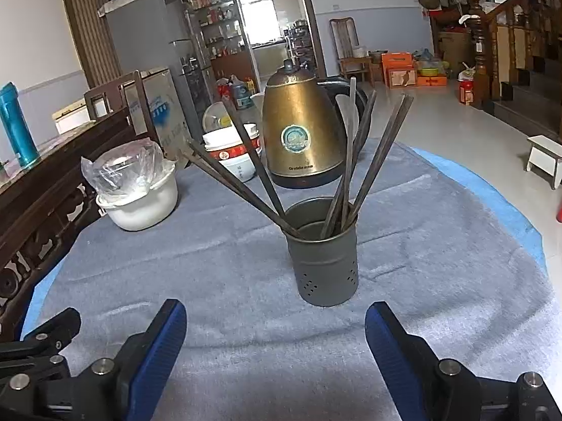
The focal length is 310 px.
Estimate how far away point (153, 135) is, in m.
1.567
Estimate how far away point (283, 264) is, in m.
0.424
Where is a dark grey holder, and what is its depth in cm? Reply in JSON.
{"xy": [325, 266], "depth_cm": 31.1}
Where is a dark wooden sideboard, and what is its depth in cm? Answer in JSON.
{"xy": [57, 195], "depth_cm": 60.8}
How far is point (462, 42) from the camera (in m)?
3.376
